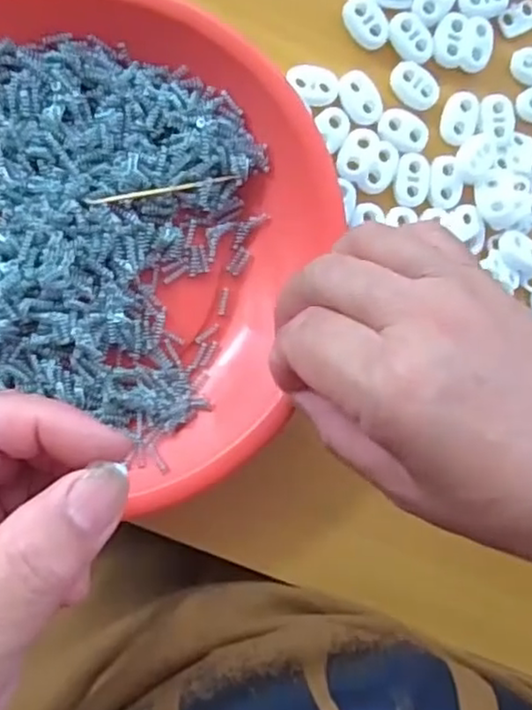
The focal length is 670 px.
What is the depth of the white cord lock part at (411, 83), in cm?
27.9
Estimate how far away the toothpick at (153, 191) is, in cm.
25.8
